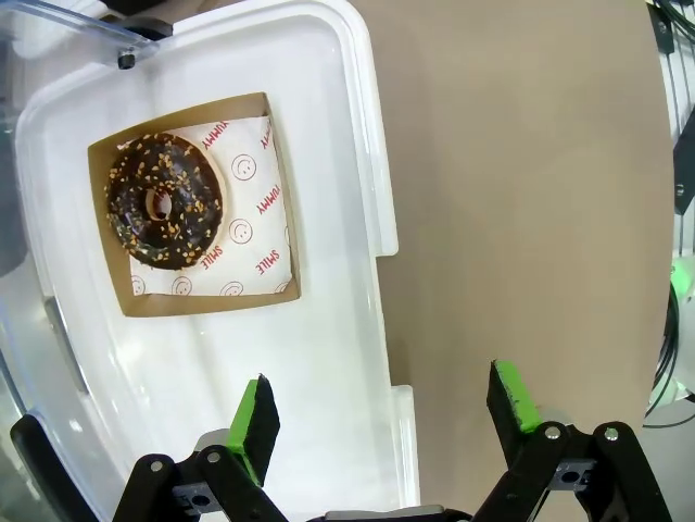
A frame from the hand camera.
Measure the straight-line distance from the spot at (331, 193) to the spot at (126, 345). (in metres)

0.224 metres.

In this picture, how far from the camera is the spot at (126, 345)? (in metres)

0.305 metres.

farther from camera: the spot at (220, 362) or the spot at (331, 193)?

The spot at (220, 362).

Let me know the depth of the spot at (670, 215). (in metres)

0.250 metres.

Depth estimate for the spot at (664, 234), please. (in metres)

0.255 metres.

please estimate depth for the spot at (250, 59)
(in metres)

0.231 metres.

